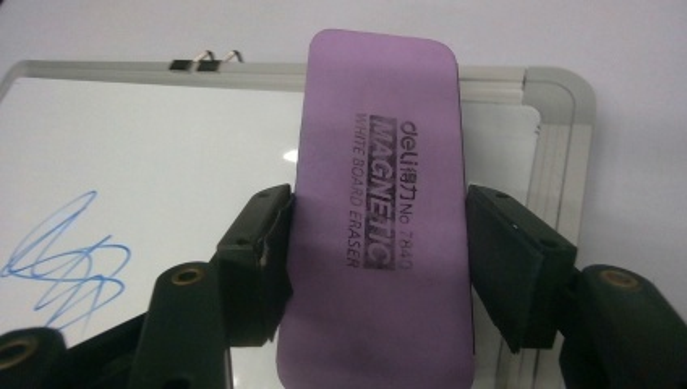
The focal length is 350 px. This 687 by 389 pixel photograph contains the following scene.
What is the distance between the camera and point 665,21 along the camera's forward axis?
143 mm

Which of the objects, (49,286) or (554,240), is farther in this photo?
(49,286)

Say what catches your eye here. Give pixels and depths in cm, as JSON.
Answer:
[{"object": "purple magnetic eraser", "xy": [376, 219], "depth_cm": 9.2}, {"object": "whiteboard", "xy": [559, 162], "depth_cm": 12.8}, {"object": "blue scribble", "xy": [68, 260], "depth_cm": 20.5}]

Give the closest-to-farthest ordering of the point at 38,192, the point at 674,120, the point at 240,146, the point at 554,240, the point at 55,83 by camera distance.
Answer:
the point at 554,240, the point at 674,120, the point at 240,146, the point at 38,192, the point at 55,83

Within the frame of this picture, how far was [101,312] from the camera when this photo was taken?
0.596ft

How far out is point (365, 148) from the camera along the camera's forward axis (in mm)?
98

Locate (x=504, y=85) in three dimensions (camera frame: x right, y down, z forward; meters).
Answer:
(0.067, -0.045, 0.146)

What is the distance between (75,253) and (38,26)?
12.19 inches

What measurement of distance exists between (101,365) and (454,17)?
0.644 feet

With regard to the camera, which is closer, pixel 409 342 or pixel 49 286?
pixel 409 342

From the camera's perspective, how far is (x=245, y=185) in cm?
17.7

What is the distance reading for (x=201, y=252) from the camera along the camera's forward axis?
0.172 metres

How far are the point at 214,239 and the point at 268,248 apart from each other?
11.0cm

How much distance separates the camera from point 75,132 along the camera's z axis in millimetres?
250

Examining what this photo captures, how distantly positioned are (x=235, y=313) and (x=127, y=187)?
0.574ft

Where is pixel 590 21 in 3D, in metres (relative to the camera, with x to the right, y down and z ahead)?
(0.109, -0.076, 0.153)

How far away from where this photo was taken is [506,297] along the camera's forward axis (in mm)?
76

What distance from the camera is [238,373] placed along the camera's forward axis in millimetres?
139
